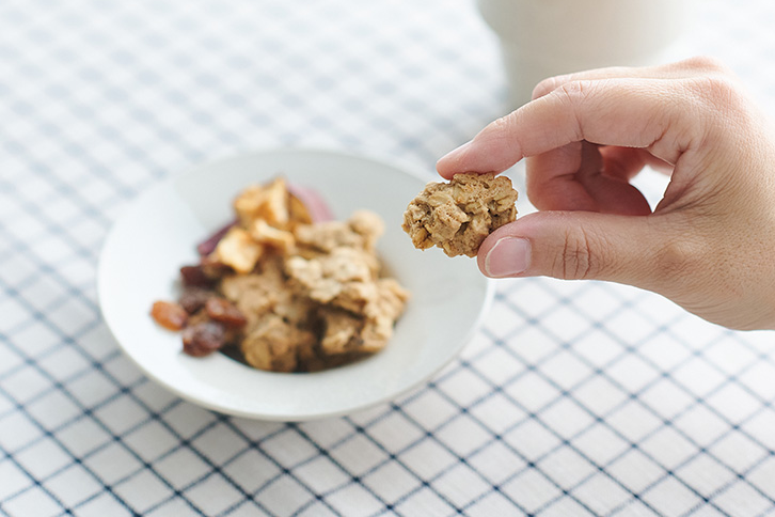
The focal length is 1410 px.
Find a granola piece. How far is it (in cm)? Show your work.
Pixel: (460, 213)
Edges: (404, 231), (516, 192)
Span in the image = √((516 − 404)² + (231 − 192)²) = 119 px
True span ≈ 3.8 cm
Depth = focal length × true span / span in the image = 1410 × 3.8 / 119 = 45.0 cm
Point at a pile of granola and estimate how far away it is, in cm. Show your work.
Pixel: (286, 288)
Edges: (154, 303), (397, 282)
Span in the image = √((397 − 154)² + (303 − 282)²) = 244 px
True span ≈ 8.6 cm
Depth = focal length × true span / span in the image = 1410 × 8.6 / 244 = 49.7 cm
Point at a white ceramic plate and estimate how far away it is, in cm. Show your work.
Pixel: (277, 393)
Edges: (100, 268), (488, 307)
Span in the image = √((488 − 100)² + (307 − 268)²) = 390 px
True span ≈ 13.8 cm
Depth = focal length × true span / span in the image = 1410 × 13.8 / 390 = 49.9 cm
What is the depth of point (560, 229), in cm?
43.9
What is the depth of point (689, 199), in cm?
44.6
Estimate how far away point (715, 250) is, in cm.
44.2
